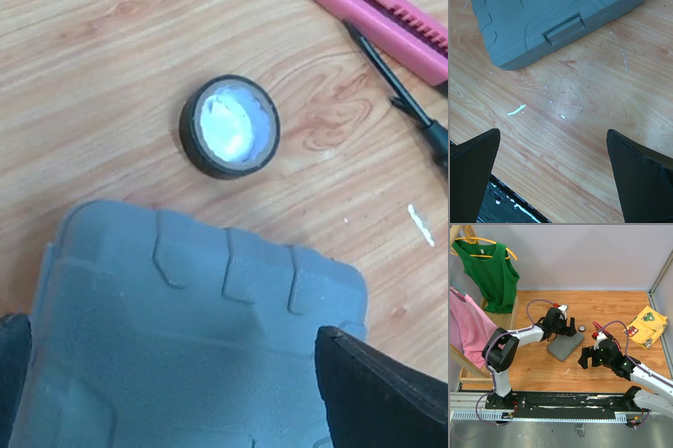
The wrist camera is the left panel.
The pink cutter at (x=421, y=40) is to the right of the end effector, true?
Yep

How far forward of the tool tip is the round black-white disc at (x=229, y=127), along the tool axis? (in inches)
4 inches

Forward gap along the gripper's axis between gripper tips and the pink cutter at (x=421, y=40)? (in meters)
0.16 meters

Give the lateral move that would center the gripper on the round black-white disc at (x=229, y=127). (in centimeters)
Right 2 centimeters

